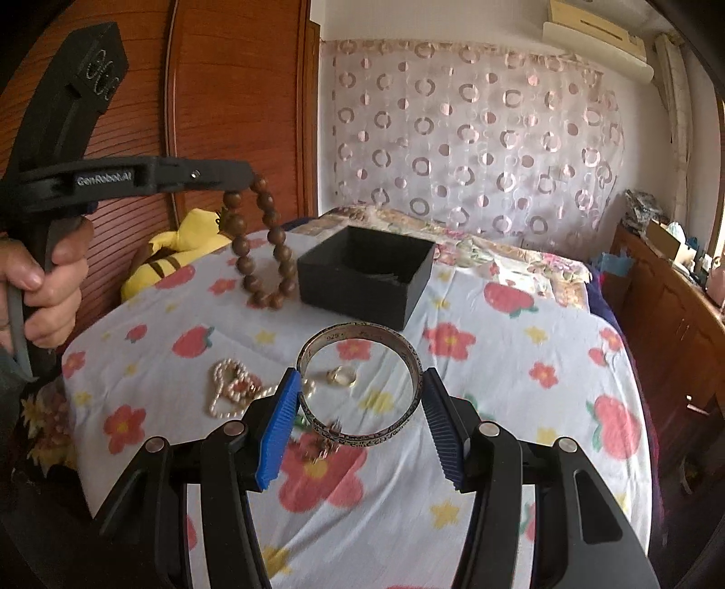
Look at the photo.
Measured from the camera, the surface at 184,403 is 19.8 cm away.
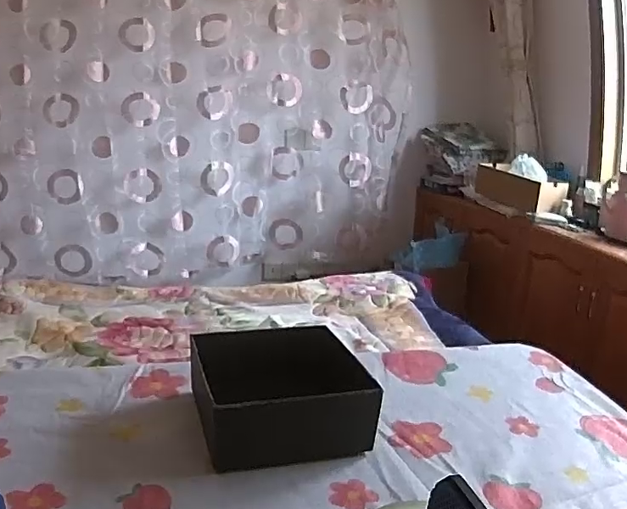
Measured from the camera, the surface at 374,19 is 224.5 cm away.
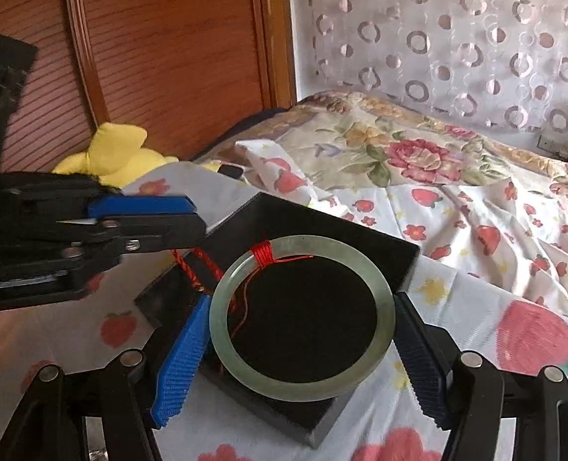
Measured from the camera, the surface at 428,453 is 12.7 cm away.
